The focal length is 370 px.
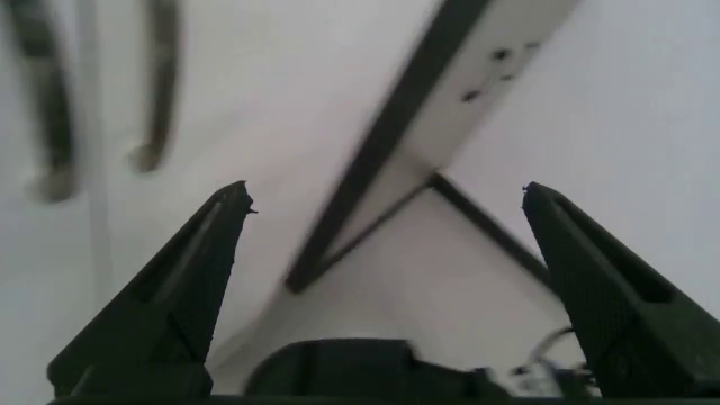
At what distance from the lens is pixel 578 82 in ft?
2.52

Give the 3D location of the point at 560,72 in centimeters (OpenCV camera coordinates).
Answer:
(43.5, -29.0, 78.0)

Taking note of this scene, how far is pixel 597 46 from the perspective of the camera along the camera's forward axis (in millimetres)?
725

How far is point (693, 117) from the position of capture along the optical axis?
705 mm

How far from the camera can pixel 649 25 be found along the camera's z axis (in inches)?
26.57

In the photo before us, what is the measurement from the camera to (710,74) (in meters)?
0.67

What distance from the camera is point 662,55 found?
684mm

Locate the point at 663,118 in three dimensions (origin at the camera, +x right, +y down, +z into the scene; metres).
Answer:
(0.612, -0.179, 0.727)

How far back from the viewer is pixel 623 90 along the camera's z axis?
732mm

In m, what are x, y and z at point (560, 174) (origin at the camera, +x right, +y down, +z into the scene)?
(0.484, -0.079, 0.870)

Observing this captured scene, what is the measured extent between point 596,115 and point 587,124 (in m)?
0.03

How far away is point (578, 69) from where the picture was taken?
2.484 feet

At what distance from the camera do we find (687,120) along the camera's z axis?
2.333 feet
